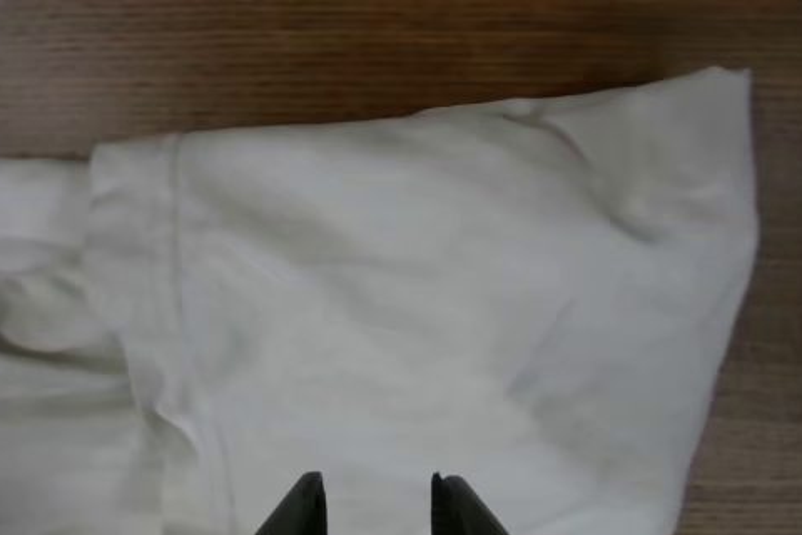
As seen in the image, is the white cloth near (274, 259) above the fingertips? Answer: Yes
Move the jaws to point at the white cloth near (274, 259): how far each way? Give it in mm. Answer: Left by 39 millimetres, up by 8 millimetres
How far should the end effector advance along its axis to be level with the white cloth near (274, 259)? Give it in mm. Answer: 98 millimetres
